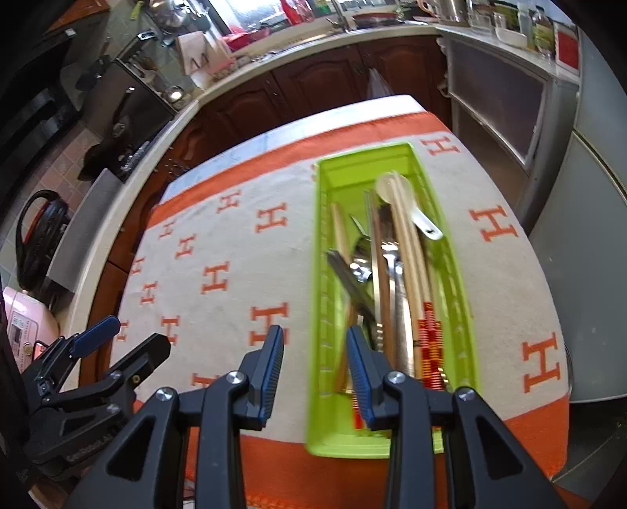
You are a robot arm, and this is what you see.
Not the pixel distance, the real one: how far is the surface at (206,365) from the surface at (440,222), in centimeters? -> Best guess: 28.9 centimeters.
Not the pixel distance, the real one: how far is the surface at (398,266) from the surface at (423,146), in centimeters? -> Best guess: 21.5 centimeters.
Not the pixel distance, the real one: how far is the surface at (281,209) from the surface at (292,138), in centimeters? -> Best guess: 20.3 centimeters.
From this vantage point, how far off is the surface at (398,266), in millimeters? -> Its depth is about 203 millimeters.
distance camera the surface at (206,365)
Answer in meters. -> It's about 0.248 meters away.
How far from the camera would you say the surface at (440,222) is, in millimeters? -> Maybe 184 millimeters.
